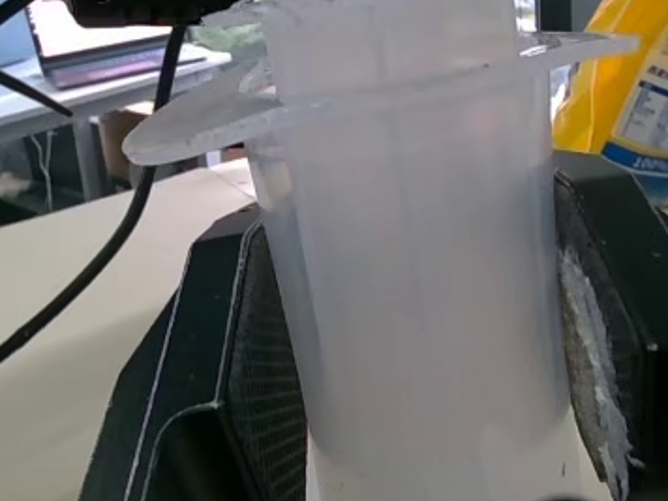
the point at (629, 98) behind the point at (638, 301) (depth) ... 360 millimetres
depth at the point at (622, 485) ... 70 millimetres
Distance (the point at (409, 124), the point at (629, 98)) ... 398 millimetres
